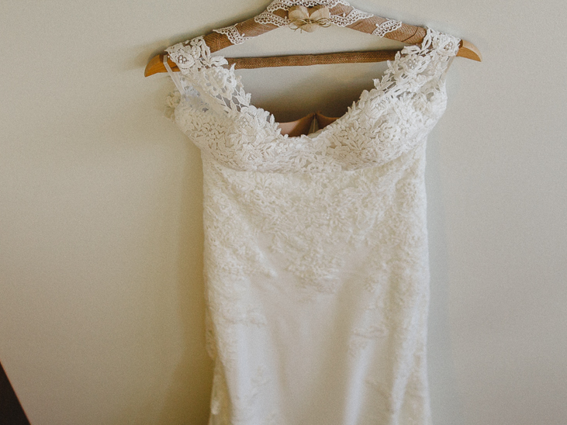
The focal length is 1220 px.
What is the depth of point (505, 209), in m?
2.009
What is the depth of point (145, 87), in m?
1.757
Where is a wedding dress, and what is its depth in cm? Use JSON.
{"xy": [314, 334], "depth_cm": 211.8}
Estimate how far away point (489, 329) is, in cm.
229.0
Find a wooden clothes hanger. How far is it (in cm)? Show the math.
Location: (307, 21)
Opposite edges: (149, 60), (466, 40)
Size in the image = sqrt((466 - 149)^2 + (60 - 40)^2) = 318 px
Physical size ≈ 41.9 cm
Depth = focal length * physical size / size in the image = 1220 * 41.9 / 318 = 160.7 cm
